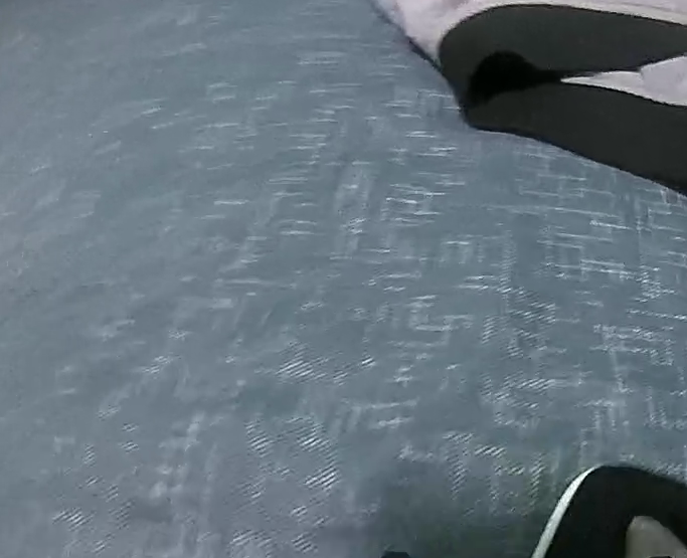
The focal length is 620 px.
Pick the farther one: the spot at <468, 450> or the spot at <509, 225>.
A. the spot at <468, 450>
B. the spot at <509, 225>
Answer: B. the spot at <509, 225>
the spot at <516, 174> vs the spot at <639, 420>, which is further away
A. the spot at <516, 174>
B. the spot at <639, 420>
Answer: A. the spot at <516, 174>
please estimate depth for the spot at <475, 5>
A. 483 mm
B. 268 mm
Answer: B. 268 mm
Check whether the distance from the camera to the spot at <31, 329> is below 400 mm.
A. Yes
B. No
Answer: A. Yes
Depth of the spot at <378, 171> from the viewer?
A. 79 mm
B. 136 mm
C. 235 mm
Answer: C. 235 mm
